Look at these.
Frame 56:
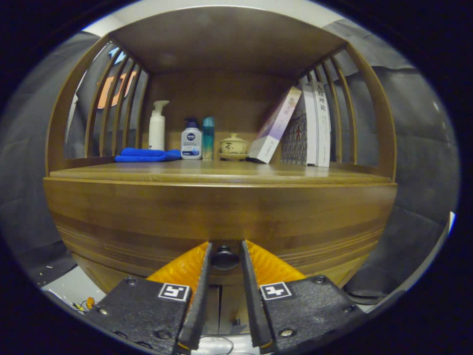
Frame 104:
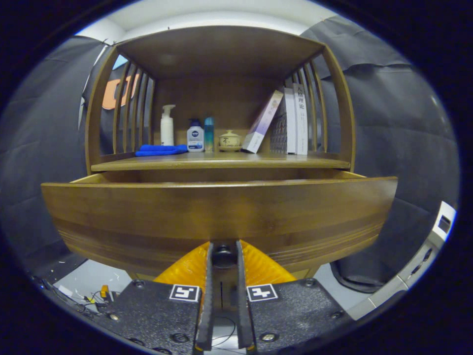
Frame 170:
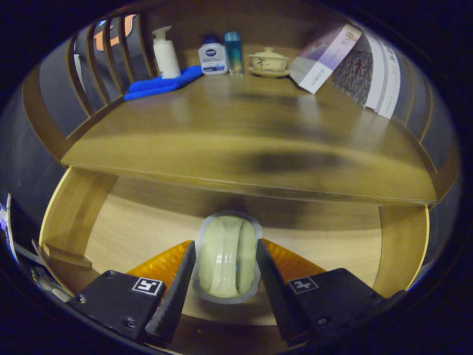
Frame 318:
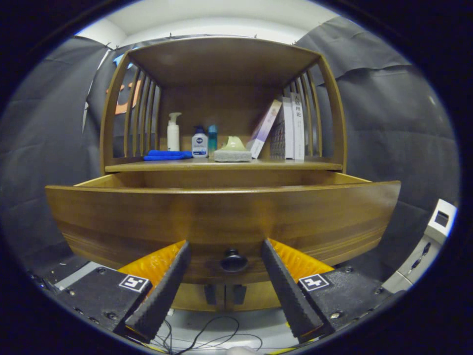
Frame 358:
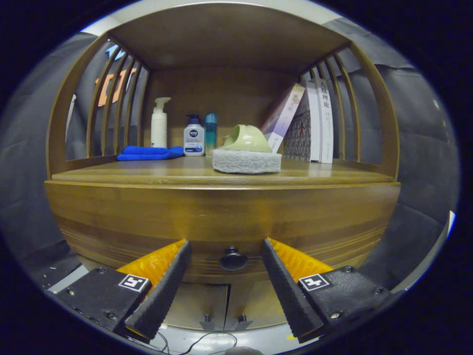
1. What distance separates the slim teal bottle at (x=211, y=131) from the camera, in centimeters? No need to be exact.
Estimated at 43 cm.
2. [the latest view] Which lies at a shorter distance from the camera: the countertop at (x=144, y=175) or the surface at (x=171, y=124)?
The countertop at (x=144, y=175) is the nearer one.
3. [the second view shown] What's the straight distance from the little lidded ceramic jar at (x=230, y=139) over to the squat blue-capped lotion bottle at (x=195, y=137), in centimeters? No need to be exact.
Estimated: 13 cm.
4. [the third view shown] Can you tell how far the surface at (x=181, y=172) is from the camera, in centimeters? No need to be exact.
I'd estimate 10 cm.
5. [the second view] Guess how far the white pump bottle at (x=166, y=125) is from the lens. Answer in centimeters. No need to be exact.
I'd estimate 47 cm.
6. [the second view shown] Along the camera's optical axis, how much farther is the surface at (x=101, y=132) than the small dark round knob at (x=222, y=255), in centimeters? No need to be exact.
Just about 60 cm.
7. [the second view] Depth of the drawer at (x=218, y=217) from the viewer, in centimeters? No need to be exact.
Maybe 14 cm.
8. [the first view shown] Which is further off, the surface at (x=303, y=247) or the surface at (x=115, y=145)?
Looks like the surface at (x=115, y=145).
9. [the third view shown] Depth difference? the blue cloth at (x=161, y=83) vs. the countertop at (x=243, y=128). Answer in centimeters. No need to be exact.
Something like 9 cm.
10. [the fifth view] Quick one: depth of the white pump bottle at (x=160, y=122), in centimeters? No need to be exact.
Its depth is about 37 cm.
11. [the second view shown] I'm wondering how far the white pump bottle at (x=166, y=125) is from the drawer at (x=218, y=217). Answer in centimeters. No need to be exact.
It's about 46 cm.
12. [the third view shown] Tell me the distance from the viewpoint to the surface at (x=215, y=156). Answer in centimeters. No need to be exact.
Maybe 11 cm.
